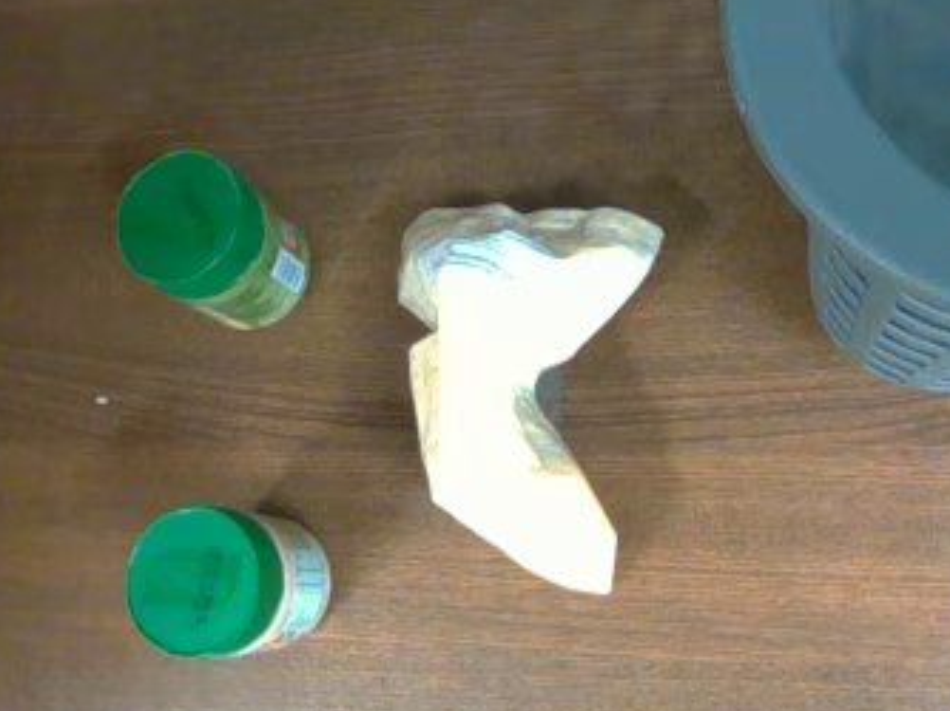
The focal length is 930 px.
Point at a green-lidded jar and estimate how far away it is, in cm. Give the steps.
Location: (211, 246)
Endpoints: (137, 175), (283, 314)
Apparent size = √((283 − 137)² + (314 − 175)²) = 202 px
Actual size ≈ 9.6 cm
Distance from the camera = focal length × actual size ÷ apparent size = 930 × 9.6 ÷ 202 = 44.2 cm
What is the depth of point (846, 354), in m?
0.431
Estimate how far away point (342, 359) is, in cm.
49.0
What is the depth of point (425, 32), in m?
0.510
